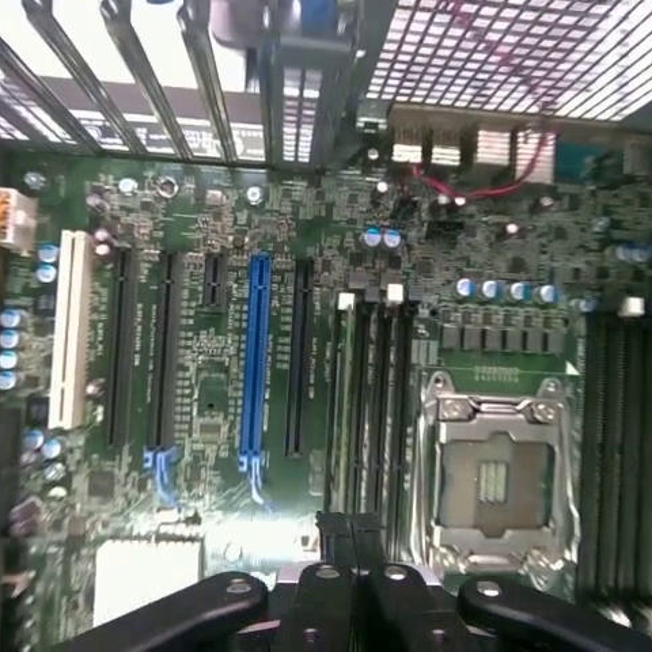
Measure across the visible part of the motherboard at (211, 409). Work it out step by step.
Actual span ~ 27.4 cm
Edge pixels: (2, 401), (586, 424)
Apparent span = sqrt((586 - 2)**2 + (424 - 401)**2) = 584 px
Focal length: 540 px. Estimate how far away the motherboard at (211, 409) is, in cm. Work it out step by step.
Distance from the camera = focal length * actual span / apparent span = 540 * 27.4 / 584 = 25.3 cm
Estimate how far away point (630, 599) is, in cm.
25.3
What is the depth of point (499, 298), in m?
0.259
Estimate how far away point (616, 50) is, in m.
0.173
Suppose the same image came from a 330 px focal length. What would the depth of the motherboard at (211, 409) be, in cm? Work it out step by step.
Distance from the camera = focal length * actual span / apparent span = 330 * 27.4 / 584 = 15.5 cm
